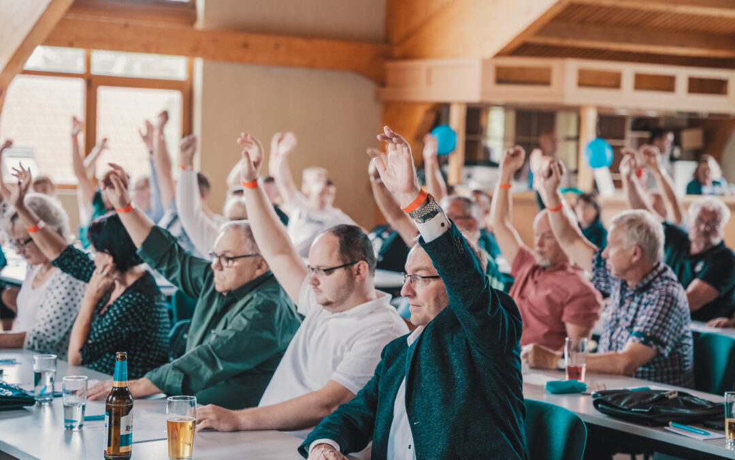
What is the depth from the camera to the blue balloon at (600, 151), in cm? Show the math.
Edges: (598, 137), (598, 167)
Actual size across the line of sight ~ 29.5 cm
Size in the image = 167 - 137 = 30 px
Focal length ~ 860 px
Depth = focal length * actual size / size in the image = 860 * 29.5 / 30 = 845.7 cm
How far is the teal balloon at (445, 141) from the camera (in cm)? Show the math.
Edges: (443, 124), (443, 155)
Actual size across the line of sight ~ 31.8 cm
Size in the image = 155 - 124 = 31 px
Depth = focal length * actual size / size in the image = 860 * 31.8 / 31 = 882.2 cm
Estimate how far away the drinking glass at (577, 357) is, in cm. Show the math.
Edges: (581, 337), (579, 381)
Actual size across the line of sight ~ 17.1 cm
Size in the image = sqrt((581 - 579)**2 + (381 - 337)**2) = 44 px
Depth = focal length * actual size / size in the image = 860 * 17.1 / 44 = 334.2 cm
